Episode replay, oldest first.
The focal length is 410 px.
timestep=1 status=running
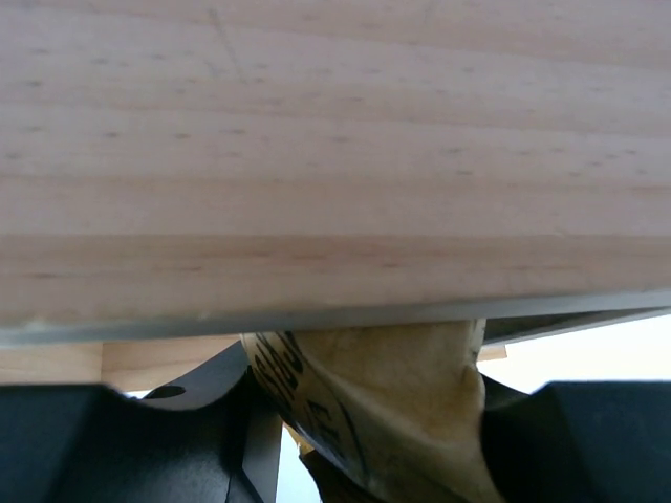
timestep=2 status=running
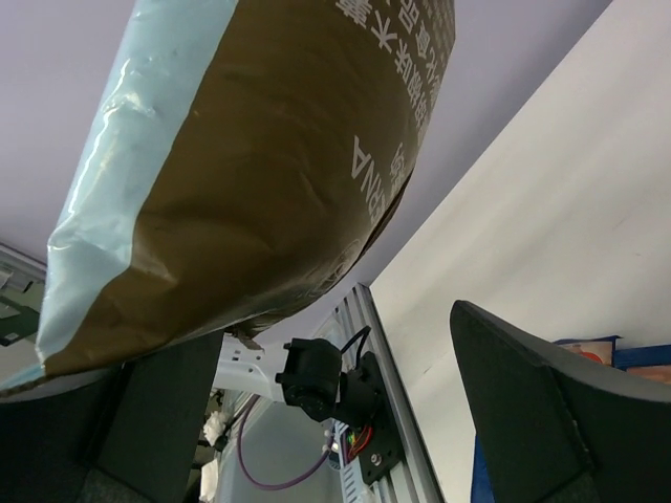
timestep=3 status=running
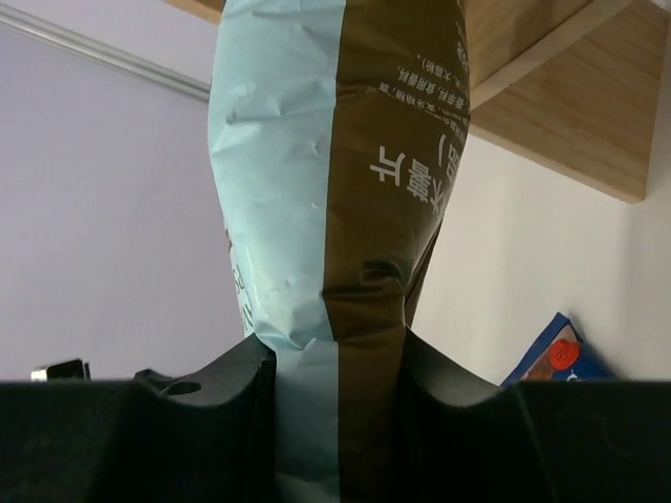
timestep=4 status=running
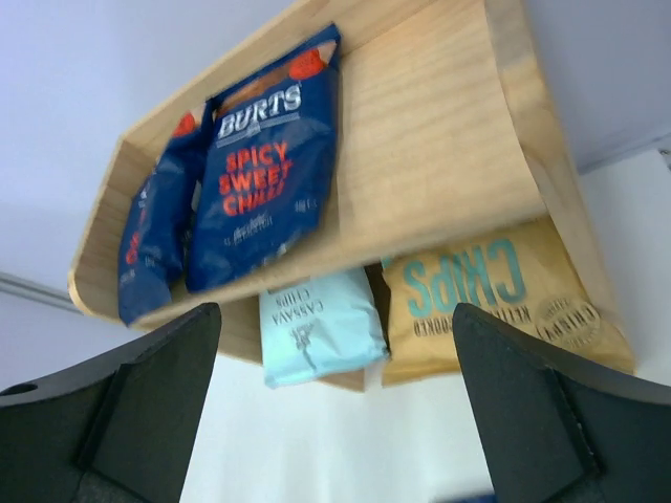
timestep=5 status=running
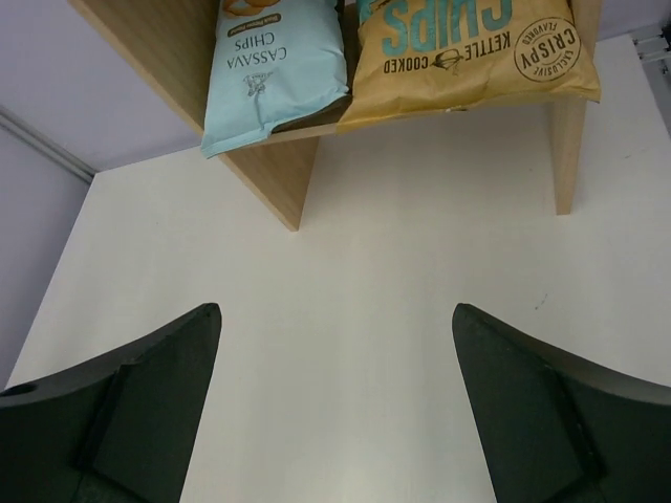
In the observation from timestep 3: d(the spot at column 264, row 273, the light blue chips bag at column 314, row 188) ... 22 mm.
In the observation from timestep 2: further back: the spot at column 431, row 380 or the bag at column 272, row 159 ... The spot at column 431, row 380.
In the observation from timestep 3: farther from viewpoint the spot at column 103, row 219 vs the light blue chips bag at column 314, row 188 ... The spot at column 103, row 219.
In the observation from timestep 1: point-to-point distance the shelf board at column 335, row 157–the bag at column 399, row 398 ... 32 mm.
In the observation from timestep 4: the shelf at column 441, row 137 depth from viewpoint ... 241 mm.
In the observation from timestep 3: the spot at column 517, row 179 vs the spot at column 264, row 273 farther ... The spot at column 517, row 179.
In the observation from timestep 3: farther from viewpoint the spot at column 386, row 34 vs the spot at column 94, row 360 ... The spot at column 94, row 360.
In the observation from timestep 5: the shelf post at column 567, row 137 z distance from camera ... 390 mm.
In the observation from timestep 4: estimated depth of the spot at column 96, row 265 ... 378 mm.
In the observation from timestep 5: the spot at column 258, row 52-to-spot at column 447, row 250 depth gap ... 136 mm.
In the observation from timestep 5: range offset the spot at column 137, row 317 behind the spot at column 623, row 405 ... 655 mm.
